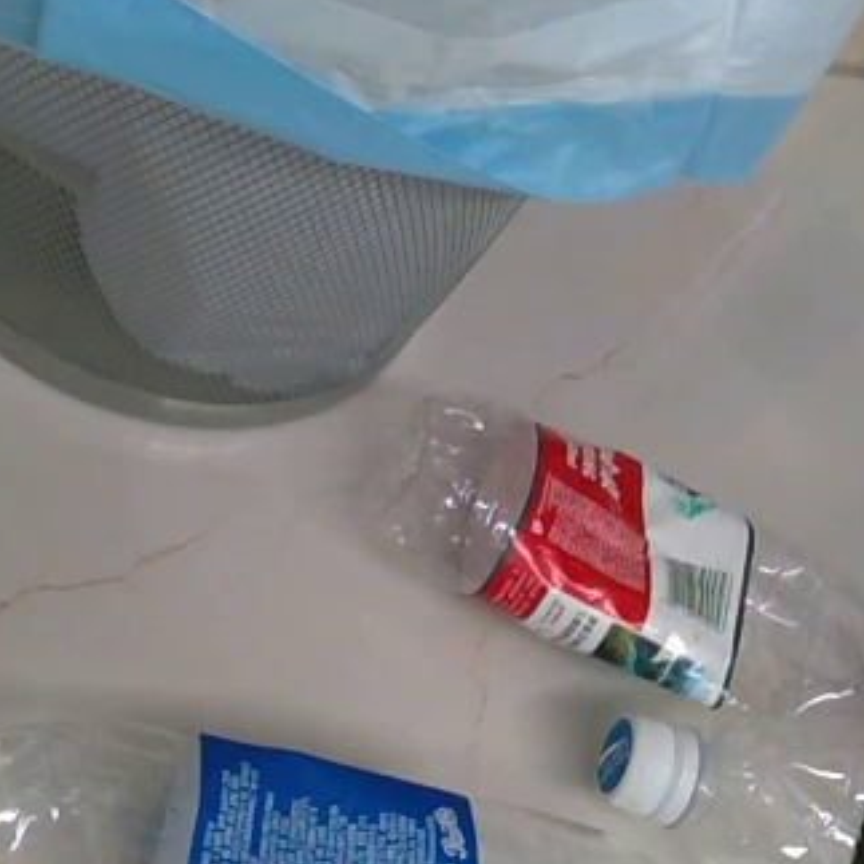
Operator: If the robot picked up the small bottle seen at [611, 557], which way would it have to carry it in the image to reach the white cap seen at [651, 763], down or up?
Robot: Down
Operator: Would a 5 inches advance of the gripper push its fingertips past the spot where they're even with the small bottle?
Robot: No
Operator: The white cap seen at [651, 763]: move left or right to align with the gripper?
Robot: Left
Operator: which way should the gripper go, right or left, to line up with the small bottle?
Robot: Right
